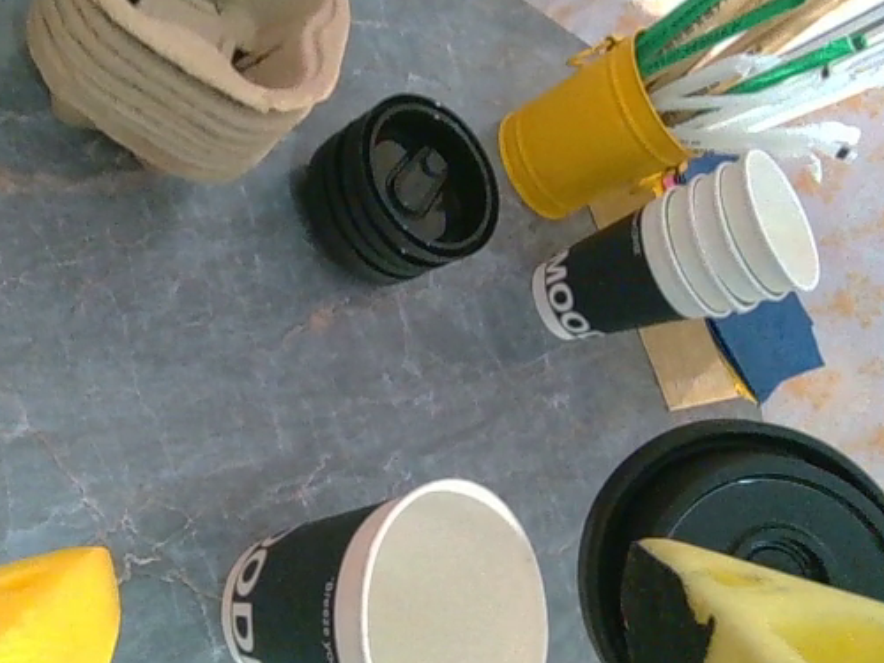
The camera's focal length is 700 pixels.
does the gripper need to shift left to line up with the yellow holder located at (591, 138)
No
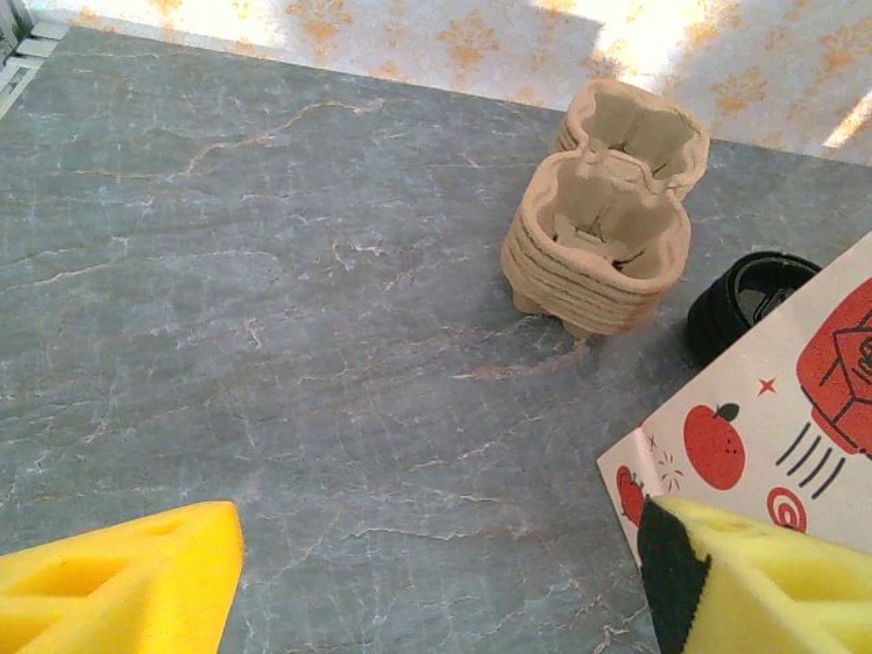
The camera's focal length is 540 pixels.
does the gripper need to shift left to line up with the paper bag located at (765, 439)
No
